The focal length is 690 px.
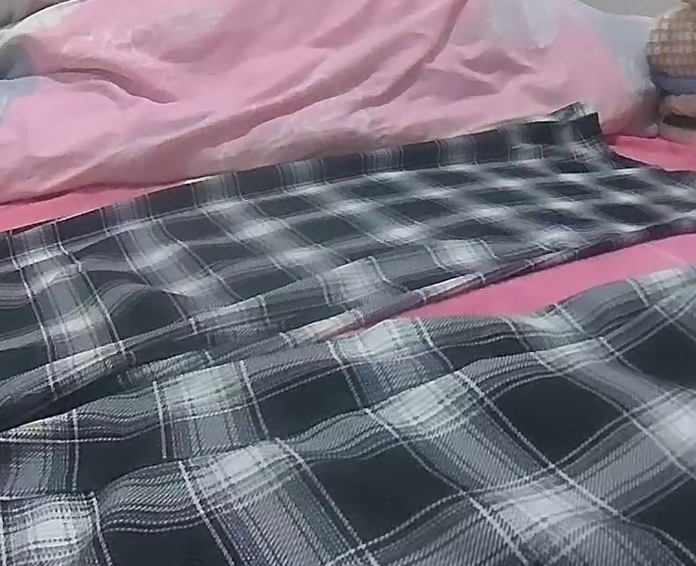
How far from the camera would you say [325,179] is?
1.694 feet

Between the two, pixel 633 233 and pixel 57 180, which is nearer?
pixel 633 233

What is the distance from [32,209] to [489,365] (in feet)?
1.361

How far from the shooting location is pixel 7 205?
528 mm

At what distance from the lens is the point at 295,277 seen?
343 millimetres

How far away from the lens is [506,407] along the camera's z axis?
0.211 meters

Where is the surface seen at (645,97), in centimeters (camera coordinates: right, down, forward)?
(31.1, -21.4, 67.9)

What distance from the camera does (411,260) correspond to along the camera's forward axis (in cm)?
35.4

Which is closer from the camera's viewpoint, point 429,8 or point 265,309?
point 265,309

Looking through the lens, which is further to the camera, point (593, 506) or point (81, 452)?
point (81, 452)

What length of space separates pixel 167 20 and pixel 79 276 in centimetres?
36.9

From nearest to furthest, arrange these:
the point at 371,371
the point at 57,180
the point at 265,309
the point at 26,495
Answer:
1. the point at 26,495
2. the point at 371,371
3. the point at 265,309
4. the point at 57,180

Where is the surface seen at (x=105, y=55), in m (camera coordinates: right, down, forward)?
(-0.233, -0.225, 0.606)

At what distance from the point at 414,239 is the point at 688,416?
8.46 inches

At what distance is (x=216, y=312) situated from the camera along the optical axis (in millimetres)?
299

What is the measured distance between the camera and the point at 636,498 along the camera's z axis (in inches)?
6.63

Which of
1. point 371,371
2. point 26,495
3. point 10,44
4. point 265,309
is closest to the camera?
point 26,495

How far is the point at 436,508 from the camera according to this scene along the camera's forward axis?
0.568 ft

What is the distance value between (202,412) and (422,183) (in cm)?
32.2

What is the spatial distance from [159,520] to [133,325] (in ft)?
0.457

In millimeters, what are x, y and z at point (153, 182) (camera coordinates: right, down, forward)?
(-157, -85, 536)

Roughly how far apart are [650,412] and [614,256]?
17.7 cm

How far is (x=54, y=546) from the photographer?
0.554 feet
